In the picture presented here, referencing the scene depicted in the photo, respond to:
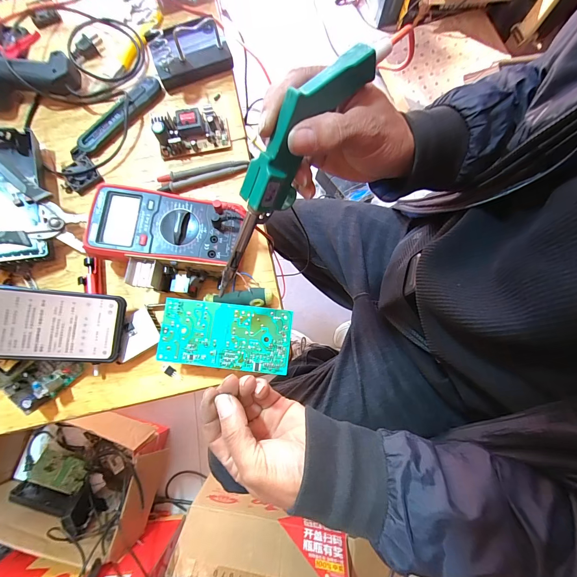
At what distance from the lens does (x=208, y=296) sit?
36.7 cm

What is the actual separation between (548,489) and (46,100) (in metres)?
0.72

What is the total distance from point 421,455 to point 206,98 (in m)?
0.52

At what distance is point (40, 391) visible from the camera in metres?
0.33

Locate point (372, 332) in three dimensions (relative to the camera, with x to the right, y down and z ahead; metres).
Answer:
(0.137, 0.072, 0.478)

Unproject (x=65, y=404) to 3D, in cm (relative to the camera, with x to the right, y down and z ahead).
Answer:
(-27.1, 14.1, 35.8)

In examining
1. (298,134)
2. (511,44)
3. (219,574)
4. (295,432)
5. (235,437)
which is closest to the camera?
(298,134)

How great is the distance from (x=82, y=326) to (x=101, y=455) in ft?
2.14

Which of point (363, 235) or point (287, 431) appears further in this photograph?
point (363, 235)

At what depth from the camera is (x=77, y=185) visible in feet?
1.31

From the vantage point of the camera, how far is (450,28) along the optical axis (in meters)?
1.01

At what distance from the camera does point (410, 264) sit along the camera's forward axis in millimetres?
395

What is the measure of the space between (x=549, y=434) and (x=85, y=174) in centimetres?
57.2

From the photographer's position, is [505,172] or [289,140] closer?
[289,140]

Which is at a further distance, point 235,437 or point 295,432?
point 295,432

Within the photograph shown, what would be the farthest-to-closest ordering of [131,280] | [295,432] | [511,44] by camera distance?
[511,44], [131,280], [295,432]

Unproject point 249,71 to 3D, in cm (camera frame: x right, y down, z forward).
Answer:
(-8.7, -48.2, 65.3)

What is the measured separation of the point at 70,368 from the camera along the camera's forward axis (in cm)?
35.2

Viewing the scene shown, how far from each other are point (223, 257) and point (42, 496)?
2.906ft

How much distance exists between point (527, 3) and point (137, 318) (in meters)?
1.46

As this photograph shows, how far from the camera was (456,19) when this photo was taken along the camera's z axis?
39.50 inches

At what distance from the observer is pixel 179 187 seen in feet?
1.32

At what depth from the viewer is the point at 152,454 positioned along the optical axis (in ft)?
2.32
